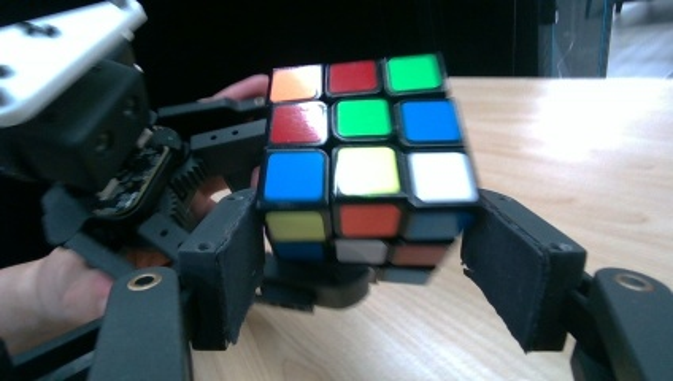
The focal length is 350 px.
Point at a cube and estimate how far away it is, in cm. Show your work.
Position in the image: (365, 159)
Edges: (262, 169), (473, 169)
Size in the image = 473 - 262 = 211 px
Real size: about 5.5 cm
Depth = focal length * real size / size in the image = 350 * 5.5 / 211 = 9.1 cm
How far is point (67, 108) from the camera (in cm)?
10.9
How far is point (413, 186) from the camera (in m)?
0.094
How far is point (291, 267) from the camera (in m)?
0.117
